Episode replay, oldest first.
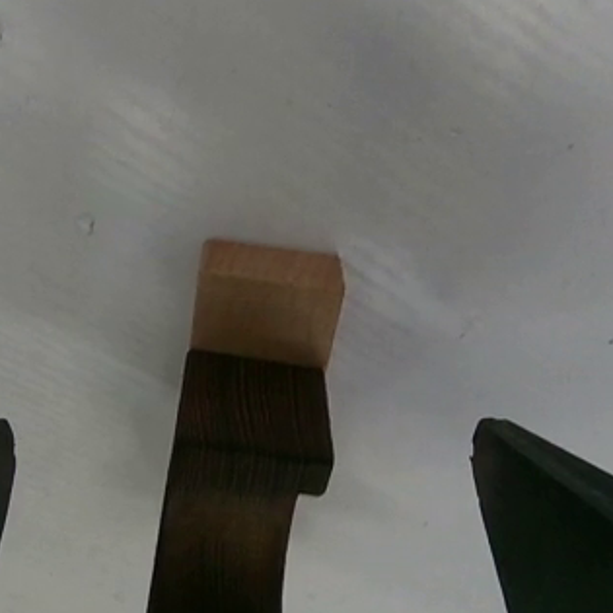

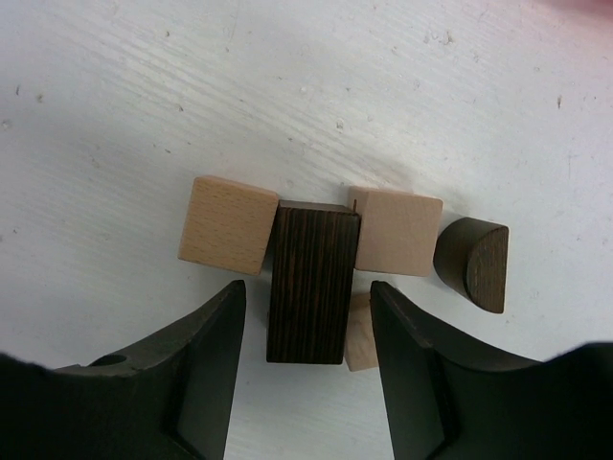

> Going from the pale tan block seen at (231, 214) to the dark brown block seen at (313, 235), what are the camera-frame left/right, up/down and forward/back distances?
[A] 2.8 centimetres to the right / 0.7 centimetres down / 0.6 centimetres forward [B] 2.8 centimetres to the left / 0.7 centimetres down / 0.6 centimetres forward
A
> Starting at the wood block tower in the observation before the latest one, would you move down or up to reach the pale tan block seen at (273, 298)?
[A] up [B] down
A
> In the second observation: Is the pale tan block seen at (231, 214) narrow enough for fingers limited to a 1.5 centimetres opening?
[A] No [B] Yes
A
